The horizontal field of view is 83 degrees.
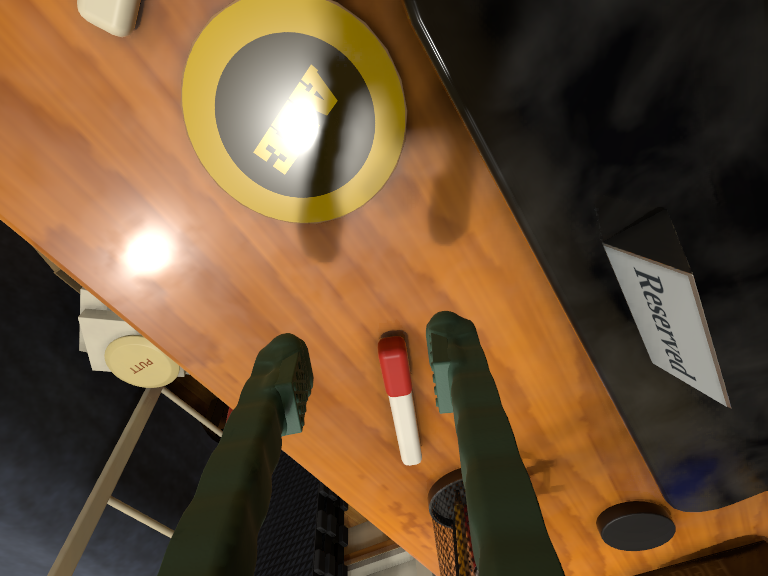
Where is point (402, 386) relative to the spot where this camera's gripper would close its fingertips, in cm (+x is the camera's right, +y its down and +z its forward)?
(1.7, 3.3, 9.1)

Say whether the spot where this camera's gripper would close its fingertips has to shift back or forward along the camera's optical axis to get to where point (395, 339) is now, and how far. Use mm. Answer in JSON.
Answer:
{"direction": "forward", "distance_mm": 84}

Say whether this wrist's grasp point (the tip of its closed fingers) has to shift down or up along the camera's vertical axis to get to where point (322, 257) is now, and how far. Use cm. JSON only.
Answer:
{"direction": "up", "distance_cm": 4.2}

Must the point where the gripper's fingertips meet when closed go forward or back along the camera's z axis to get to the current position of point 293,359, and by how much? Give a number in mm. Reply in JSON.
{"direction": "back", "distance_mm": 18}

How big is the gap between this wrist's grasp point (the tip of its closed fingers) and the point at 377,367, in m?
0.107

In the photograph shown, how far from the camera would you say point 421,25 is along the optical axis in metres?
0.159

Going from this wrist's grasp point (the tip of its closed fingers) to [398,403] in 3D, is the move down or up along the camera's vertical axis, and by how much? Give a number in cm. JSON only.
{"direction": "down", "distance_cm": 4.6}

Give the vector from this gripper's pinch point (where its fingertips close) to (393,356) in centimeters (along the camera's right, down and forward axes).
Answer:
(1.1, 1.3, 7.7)

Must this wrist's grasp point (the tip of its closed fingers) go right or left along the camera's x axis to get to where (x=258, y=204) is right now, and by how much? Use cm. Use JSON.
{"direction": "left", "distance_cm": 5.4}

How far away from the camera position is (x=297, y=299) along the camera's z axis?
0.243 m

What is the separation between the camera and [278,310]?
9.69 inches

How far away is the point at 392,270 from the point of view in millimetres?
236

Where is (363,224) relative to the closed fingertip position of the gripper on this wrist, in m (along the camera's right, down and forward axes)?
(-0.004, -0.058, 0.048)

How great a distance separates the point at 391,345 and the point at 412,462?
10.9 cm

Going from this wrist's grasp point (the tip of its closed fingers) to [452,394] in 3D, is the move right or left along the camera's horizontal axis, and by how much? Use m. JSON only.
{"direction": "right", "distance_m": 0.025}

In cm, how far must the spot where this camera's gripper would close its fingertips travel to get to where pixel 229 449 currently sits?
7.4

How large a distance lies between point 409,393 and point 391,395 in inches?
0.44

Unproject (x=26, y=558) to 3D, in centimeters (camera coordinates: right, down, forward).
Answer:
(-82.9, 62.7, 100.8)

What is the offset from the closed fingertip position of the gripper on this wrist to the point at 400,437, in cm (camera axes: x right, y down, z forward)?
(1.7, 7.5, 12.2)
